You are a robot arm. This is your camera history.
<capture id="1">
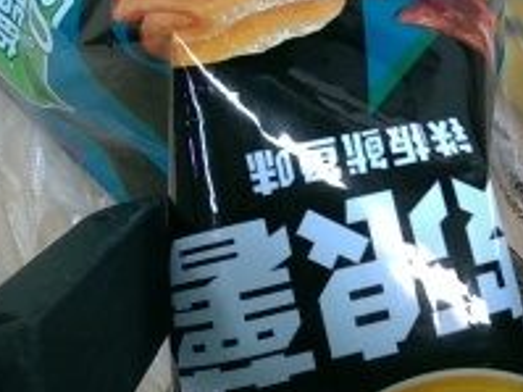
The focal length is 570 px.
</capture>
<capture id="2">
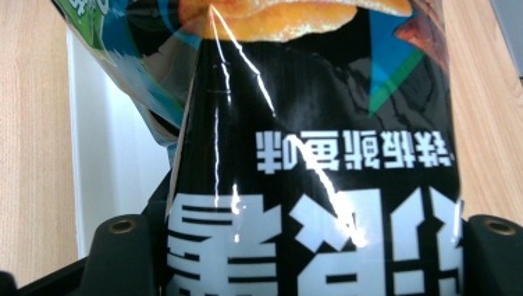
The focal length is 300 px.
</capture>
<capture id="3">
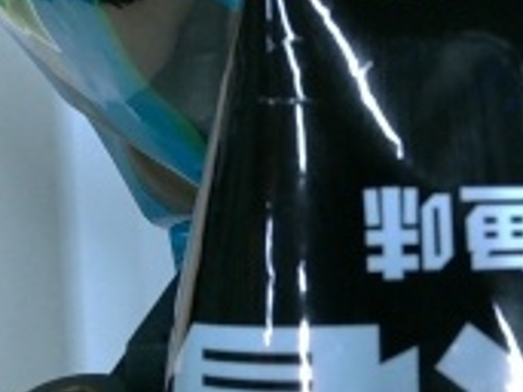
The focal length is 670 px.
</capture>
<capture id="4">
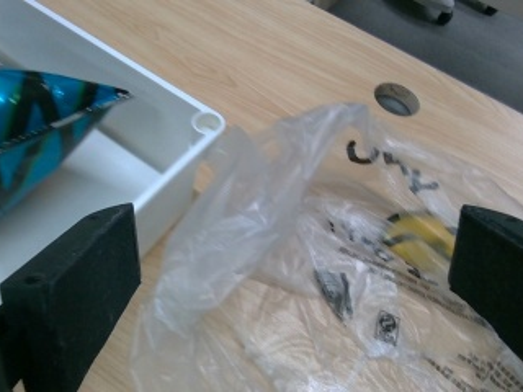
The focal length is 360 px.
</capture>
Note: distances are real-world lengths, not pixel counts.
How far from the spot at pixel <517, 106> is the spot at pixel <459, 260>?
Around 66.4 inches.
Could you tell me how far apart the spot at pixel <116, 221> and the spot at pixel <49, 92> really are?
That's roughly 5.7 inches.
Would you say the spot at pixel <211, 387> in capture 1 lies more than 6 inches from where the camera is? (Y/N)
N
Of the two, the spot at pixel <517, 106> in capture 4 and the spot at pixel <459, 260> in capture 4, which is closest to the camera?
The spot at pixel <459, 260> in capture 4 is closer.
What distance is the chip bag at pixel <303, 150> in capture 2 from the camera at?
About 2.4 inches.
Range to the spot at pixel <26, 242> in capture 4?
Somewhere near 9.4 inches.
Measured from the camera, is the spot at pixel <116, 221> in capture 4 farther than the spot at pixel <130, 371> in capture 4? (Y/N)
N
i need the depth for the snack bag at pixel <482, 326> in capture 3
Maybe 2.3 inches.
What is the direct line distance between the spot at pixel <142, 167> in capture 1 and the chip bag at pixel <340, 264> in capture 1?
3.0 inches
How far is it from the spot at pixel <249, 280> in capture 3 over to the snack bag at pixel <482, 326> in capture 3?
Around 0.9 inches.
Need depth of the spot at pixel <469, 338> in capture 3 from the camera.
2.3 inches.
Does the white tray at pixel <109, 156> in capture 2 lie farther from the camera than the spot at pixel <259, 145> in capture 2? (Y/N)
Y
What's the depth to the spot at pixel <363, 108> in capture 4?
Roughly 8.1 inches.
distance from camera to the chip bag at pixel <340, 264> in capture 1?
3.2 inches from the camera.
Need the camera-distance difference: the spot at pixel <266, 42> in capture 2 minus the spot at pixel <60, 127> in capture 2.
My estimate is -6.9 inches.
